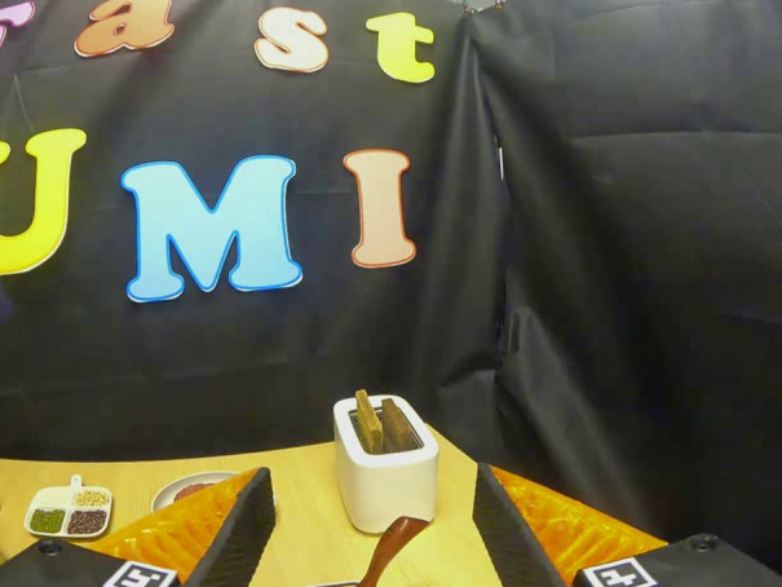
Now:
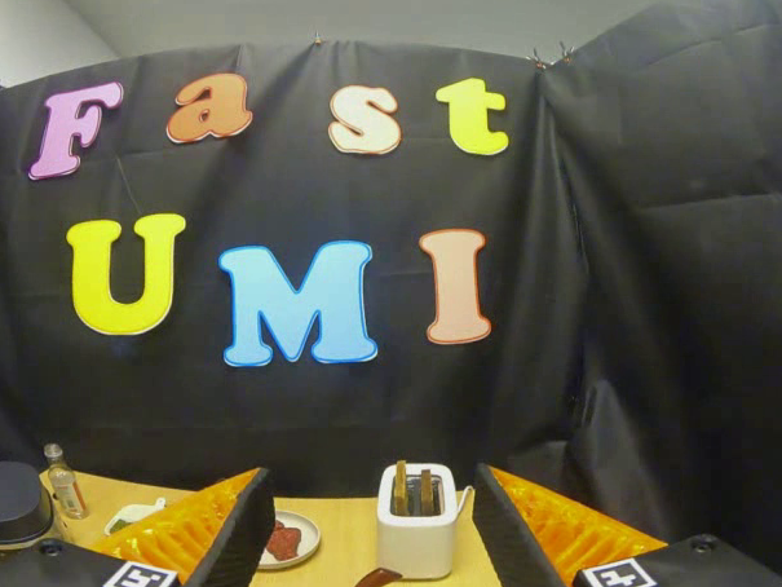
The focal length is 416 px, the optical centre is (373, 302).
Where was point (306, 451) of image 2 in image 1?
[229, 398]
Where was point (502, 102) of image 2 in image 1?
[430, 37]
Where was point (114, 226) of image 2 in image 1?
[2, 148]
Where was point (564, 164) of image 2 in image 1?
[487, 99]
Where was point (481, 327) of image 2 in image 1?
[407, 250]
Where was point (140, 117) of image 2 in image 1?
[47, 34]
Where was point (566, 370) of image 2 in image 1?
[490, 298]
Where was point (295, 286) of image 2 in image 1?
[210, 204]
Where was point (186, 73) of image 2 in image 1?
out of view
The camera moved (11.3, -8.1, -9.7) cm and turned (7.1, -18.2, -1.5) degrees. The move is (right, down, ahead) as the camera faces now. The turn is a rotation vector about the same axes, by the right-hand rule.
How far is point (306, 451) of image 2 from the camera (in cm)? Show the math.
In image 1: (229, 398)
Lens distortion: too large to triangulate
Depth by eye: about 94.0 cm
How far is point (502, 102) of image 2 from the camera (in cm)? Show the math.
In image 1: (430, 37)
Lens distortion: too large to triangulate
Depth by eye: about 108.2 cm
